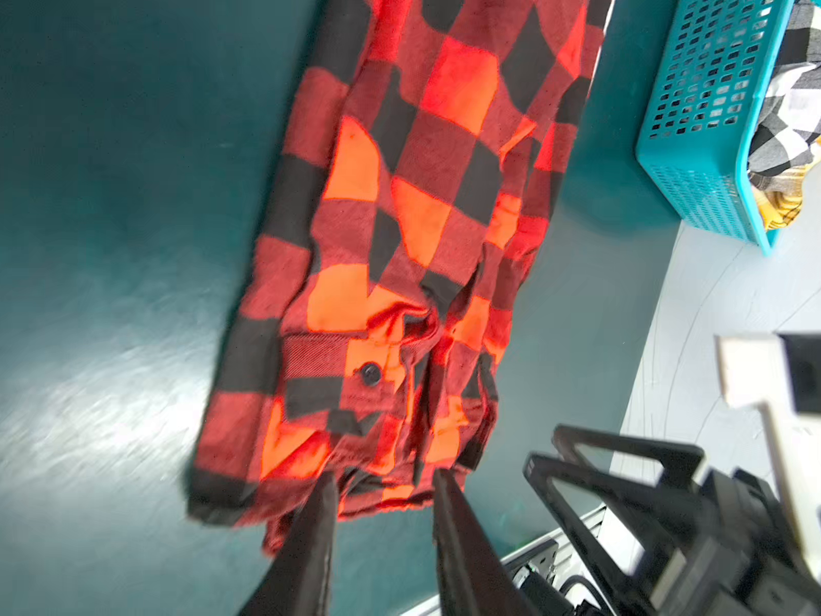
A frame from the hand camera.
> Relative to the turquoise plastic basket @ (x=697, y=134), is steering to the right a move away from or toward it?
Toward.
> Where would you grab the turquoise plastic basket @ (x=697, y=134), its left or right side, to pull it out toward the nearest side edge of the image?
Right.
